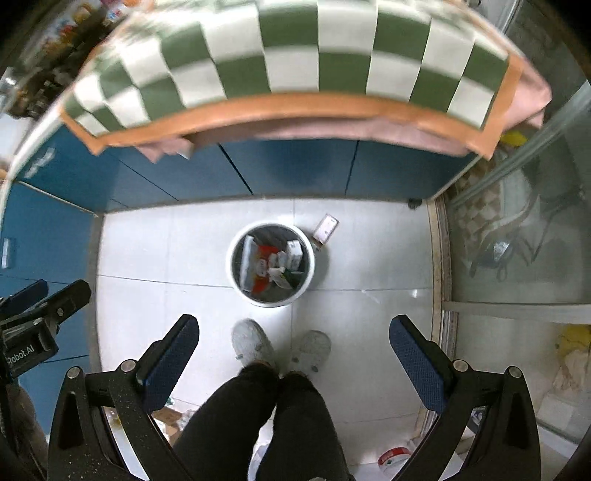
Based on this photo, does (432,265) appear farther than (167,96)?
Yes

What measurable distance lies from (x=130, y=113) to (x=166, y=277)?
769 mm

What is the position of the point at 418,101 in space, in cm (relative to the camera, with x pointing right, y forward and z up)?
(20.0, 27.1, 24.4)

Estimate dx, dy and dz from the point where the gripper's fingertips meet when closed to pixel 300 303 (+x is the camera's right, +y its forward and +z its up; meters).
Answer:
(0.016, 0.711, -0.157)

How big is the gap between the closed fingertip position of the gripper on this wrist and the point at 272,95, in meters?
0.33

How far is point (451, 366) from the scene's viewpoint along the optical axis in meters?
0.07

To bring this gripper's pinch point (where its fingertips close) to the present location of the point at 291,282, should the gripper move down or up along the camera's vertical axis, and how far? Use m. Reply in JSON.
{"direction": "down", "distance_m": 0.062}

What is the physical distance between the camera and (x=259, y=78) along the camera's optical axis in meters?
0.26

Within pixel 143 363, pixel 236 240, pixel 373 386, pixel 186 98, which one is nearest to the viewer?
pixel 143 363

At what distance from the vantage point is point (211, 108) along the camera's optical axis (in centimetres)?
30.7

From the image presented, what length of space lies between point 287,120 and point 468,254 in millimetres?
776

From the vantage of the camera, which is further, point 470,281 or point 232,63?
point 470,281

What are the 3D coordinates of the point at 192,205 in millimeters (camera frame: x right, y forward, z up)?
(-461, 938, 211)

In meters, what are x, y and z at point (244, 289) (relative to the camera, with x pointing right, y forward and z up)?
(-0.136, 0.598, -0.099)

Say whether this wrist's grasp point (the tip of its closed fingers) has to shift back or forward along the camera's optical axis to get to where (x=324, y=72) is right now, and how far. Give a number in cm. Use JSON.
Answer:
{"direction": "forward", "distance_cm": 12.2}

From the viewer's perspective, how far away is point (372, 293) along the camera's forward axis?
2.716ft

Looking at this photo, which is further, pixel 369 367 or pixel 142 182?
pixel 369 367

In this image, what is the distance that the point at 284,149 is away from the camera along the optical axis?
508 millimetres

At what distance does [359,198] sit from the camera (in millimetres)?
863

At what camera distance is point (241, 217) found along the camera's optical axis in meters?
0.91

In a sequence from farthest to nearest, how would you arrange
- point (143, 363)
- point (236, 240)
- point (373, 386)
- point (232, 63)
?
point (373, 386)
point (236, 240)
point (232, 63)
point (143, 363)

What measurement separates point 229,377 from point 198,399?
0.690 feet

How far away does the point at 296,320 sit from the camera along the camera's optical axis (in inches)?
32.72

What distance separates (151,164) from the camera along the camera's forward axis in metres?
0.52

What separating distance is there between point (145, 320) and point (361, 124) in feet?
3.65

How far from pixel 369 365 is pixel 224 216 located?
84.4 cm

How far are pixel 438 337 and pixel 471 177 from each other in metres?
0.66
